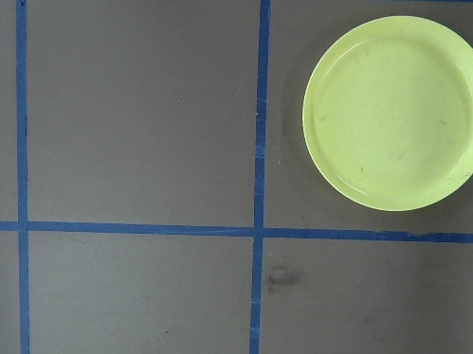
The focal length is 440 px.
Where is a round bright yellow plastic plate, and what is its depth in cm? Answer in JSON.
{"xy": [397, 115], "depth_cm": 43.4}
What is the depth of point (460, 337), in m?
0.460
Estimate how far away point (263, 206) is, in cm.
44.8
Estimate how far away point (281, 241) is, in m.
0.451
